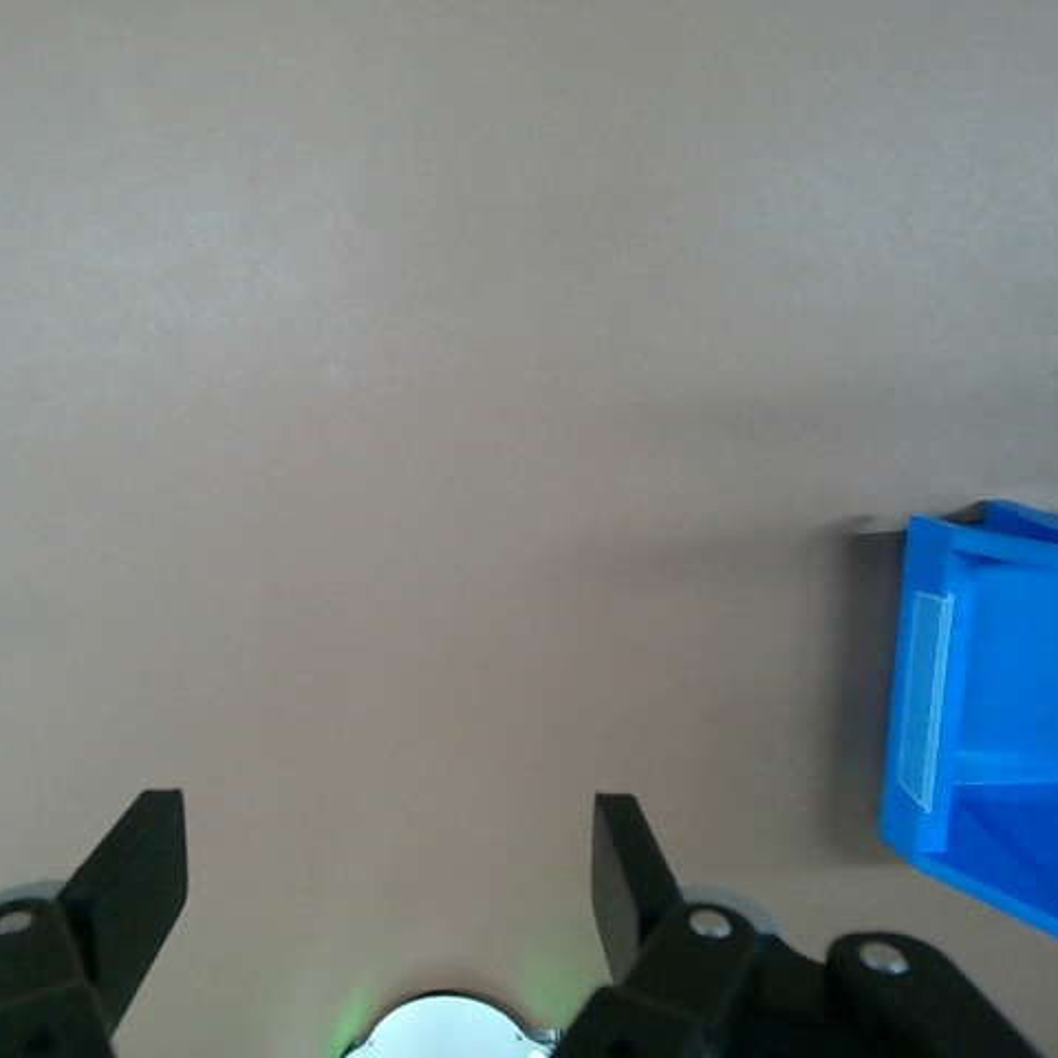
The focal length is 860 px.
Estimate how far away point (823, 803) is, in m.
0.621
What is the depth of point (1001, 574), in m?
0.583
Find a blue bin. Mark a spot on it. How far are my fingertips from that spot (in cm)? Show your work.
Where the fingertips would meet: at (389, 861), depth ≈ 16.4 cm
Blue bin: at (1012, 794), depth ≈ 61.7 cm
Forward = object depth - fingertip depth = 61.7 - 16.4 = 45.3 cm
Right of the fingertips ≈ 42.6 cm
Down from the fingertips ≈ 12.5 cm
Distance = sqrt(forward^2 + right^2 + down^2) = sqrt(45.3^2 + 42.6^2 + 12.5^2) = 63.4 cm
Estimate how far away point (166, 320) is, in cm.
56.6
